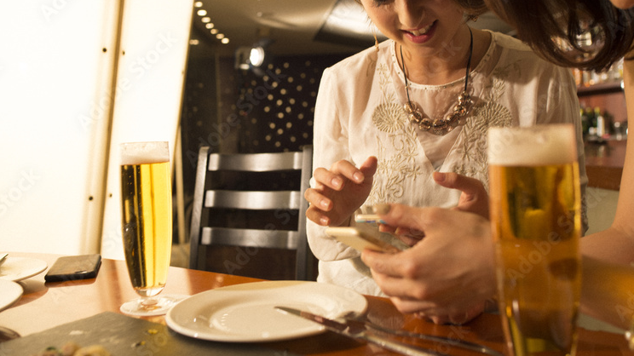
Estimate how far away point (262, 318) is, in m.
0.816
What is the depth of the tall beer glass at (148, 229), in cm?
89.8
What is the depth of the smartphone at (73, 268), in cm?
114.6
